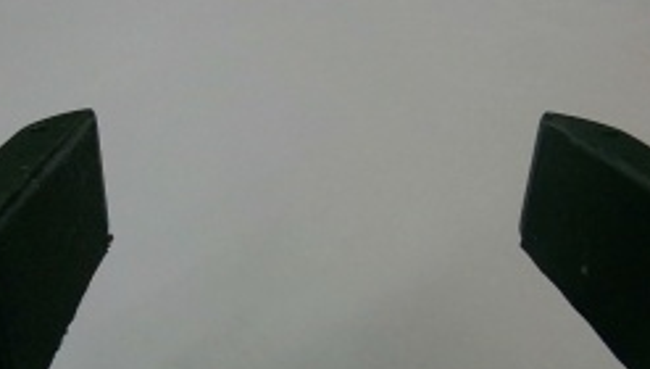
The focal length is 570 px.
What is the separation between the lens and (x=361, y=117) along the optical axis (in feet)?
0.851

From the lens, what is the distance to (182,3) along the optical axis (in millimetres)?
324

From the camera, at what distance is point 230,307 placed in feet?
0.632

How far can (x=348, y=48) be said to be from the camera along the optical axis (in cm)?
29.5

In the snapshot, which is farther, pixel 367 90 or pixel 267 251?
pixel 367 90

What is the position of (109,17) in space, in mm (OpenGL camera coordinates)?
(-124, 96, -315)

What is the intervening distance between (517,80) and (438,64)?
3.7cm

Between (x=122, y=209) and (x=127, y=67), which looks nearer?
(x=122, y=209)

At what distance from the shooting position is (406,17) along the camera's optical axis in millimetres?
316

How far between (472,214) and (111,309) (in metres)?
0.136

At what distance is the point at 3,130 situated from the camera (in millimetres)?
250

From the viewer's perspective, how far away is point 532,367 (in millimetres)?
181

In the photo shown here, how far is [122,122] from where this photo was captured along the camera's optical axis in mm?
254

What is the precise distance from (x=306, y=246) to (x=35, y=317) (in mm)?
136

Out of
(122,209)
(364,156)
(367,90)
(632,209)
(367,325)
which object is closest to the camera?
(632,209)

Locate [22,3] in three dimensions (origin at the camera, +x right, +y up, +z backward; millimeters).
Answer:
(-182, 109, -326)

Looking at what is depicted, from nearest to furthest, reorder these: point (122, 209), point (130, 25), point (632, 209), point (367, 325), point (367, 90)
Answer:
point (632, 209) < point (367, 325) < point (122, 209) < point (367, 90) < point (130, 25)

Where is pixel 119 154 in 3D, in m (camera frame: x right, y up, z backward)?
(-0.089, 0.013, -0.240)

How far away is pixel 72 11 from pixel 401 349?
0.875 ft

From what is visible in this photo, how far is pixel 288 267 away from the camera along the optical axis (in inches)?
8.03

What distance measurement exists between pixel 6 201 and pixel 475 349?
0.152 m

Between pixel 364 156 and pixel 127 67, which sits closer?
pixel 364 156
